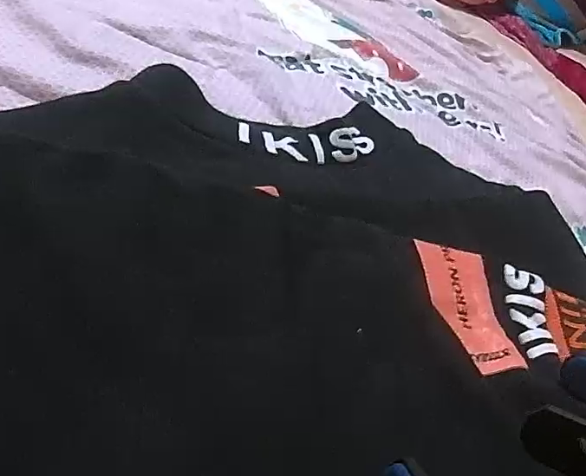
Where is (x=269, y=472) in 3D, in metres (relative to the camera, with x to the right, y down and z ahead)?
(-0.004, 0.055, 0.117)

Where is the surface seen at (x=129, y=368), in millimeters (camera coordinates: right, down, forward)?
(-38, 30, 118)

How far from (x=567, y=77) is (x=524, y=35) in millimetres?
164

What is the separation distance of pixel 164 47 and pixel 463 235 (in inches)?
7.82

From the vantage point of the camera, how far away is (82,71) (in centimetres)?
24.6

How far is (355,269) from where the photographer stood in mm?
198

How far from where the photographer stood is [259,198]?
201 millimetres

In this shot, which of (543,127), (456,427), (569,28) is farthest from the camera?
(569,28)

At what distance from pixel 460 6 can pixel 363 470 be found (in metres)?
1.266

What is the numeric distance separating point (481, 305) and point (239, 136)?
0.430 ft

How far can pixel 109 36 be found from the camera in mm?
282

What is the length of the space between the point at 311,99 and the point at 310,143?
0.081 metres

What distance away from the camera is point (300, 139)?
0.876ft

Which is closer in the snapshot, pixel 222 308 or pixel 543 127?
pixel 222 308

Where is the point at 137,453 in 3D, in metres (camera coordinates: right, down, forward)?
(-0.032, 0.046, 0.104)

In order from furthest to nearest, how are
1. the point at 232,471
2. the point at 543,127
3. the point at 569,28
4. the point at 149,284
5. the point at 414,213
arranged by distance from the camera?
the point at 569,28 > the point at 543,127 > the point at 414,213 > the point at 149,284 > the point at 232,471

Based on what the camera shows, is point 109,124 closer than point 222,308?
No

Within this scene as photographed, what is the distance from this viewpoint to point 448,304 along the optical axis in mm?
215

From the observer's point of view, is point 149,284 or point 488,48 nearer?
point 149,284

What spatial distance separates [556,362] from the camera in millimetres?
218

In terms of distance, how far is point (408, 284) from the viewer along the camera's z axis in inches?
8.25

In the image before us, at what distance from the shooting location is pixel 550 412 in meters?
0.139

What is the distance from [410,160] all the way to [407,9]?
475 millimetres
